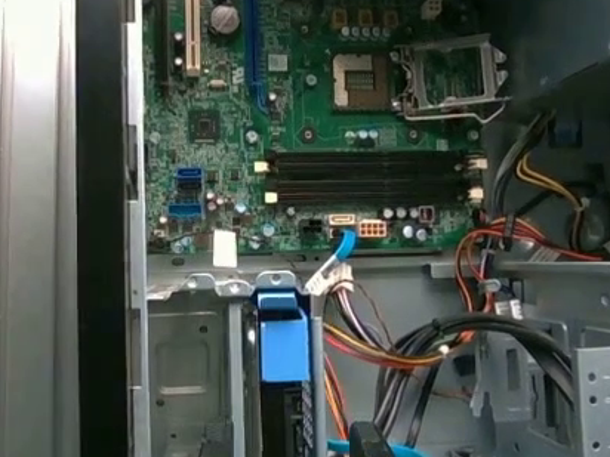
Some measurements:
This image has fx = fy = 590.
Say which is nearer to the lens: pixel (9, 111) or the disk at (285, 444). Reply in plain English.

Looking at pixel (9, 111) and the disk at (285, 444), the camera sits closer to the disk at (285, 444).

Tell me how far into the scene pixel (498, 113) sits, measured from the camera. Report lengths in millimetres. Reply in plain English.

The camera sees pixel (498, 113) at a depth of 411 millimetres.

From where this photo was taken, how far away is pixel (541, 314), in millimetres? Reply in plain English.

The estimated depth of pixel (541, 314) from the camera is 365 millimetres.

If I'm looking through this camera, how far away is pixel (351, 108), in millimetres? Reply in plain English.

The estimated depth of pixel (351, 108) from the camera is 413 millimetres.

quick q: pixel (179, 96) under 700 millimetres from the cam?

Yes

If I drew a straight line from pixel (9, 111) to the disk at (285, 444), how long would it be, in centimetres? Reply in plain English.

The Euclidean distance from pixel (9, 111) to the disk at (285, 444) measures 29.7 centimetres.

